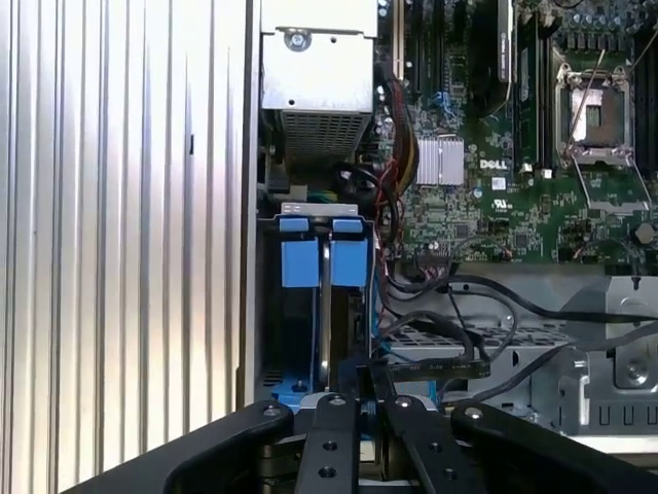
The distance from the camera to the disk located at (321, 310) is 9.5 inches.
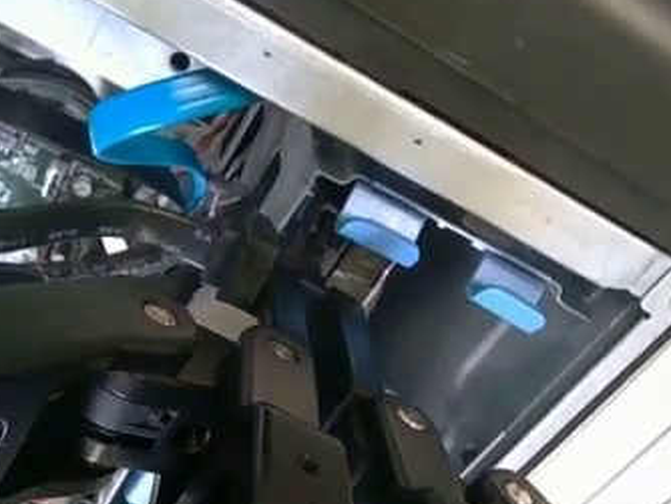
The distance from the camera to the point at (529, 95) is 5.2 inches.
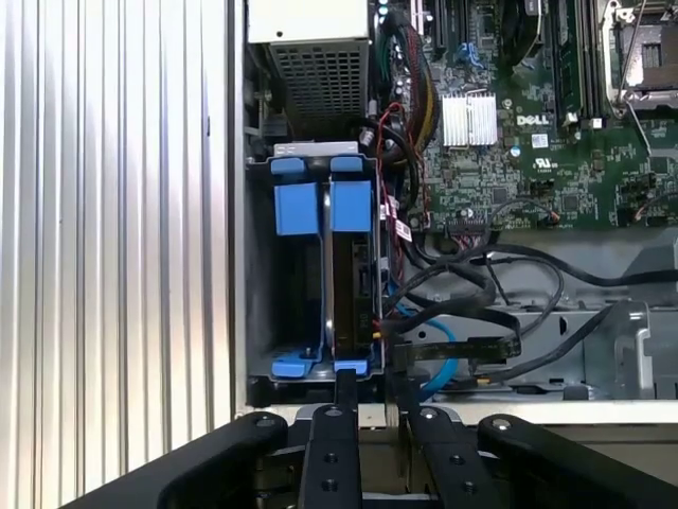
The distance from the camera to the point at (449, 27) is 14.0 inches.
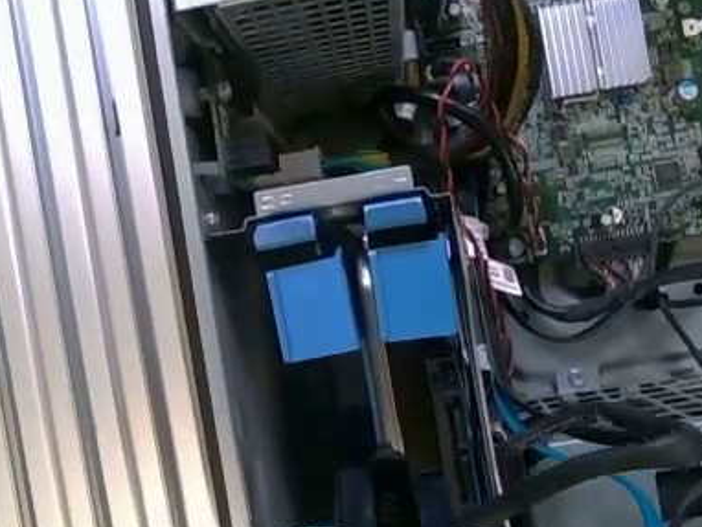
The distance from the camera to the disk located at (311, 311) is 7.8 inches.
